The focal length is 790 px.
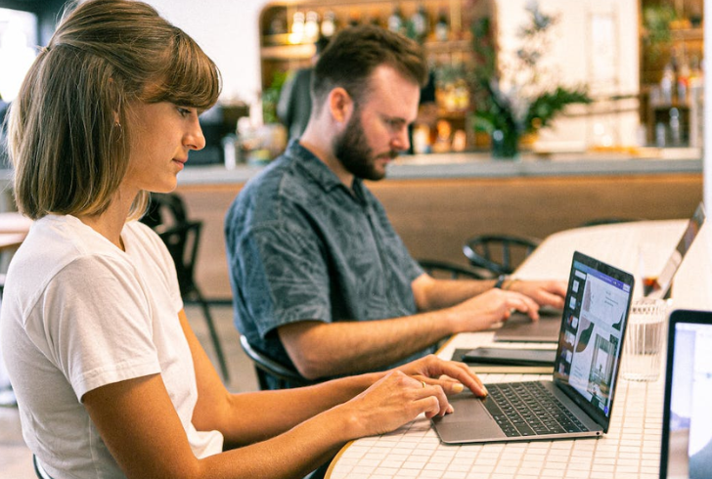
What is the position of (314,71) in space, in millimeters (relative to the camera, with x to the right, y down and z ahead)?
(-117, -472, 2211)

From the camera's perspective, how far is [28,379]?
111cm

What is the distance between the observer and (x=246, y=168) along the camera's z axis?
5.37 meters

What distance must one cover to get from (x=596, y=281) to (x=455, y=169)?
364 cm

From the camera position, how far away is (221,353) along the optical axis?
13.3 ft

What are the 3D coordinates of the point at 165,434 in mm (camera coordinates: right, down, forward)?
(-261, 268, 1078)

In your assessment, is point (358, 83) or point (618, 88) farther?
point (618, 88)

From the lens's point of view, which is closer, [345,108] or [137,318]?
[137,318]

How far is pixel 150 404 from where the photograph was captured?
1.07 meters

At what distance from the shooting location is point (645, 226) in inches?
136

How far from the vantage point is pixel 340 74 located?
2.14 meters

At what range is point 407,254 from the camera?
2.43 metres

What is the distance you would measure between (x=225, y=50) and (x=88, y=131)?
25.2 ft

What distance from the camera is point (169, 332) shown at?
4.24 feet

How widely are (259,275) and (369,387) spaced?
0.56 metres

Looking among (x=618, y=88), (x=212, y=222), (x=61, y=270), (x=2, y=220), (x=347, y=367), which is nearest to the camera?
(x=61, y=270)

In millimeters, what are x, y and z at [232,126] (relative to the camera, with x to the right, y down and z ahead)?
(-930, -849, 5906)

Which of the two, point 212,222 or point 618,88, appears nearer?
point 212,222

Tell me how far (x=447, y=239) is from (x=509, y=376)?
11.4 feet

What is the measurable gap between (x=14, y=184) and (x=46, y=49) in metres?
0.21

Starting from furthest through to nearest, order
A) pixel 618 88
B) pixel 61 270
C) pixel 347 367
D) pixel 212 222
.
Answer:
1. pixel 618 88
2. pixel 212 222
3. pixel 347 367
4. pixel 61 270

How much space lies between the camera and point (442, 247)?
197 inches

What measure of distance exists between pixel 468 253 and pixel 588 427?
190cm
